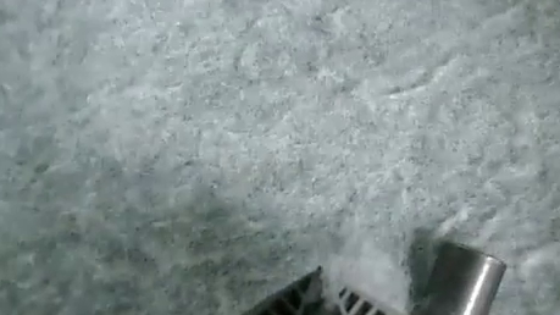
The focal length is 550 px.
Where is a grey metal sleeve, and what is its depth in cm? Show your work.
Position in the image: (461, 299)
Edge pixels: (426, 286), (490, 310)
Apparent size = sqrt((490 - 426)^2 + (310 - 286)^2) = 68 px
True size: about 1.7 cm
Depth = focal length * true size / apparent size = 550 * 1.7 / 68 = 13.8 cm
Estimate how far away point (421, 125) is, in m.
0.16
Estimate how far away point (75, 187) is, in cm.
16.2
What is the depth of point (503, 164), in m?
0.16
